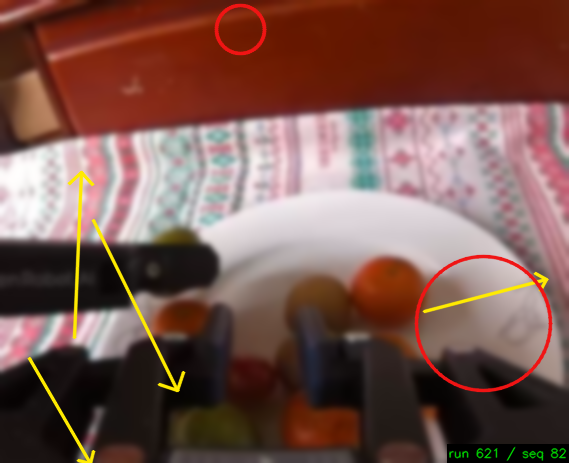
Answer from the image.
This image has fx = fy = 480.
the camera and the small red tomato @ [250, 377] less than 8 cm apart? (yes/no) No
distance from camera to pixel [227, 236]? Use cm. About 26.5 cm
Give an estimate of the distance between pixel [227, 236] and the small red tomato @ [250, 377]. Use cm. About 10.0 cm
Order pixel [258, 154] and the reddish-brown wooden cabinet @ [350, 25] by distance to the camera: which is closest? The reddish-brown wooden cabinet @ [350, 25]
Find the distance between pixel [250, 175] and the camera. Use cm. About 31.6 cm
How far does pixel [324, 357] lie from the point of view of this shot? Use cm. About 10.1 cm
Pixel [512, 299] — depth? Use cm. About 20.1 cm
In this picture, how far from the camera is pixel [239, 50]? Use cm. About 28.6 cm
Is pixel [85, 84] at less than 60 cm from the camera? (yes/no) Yes
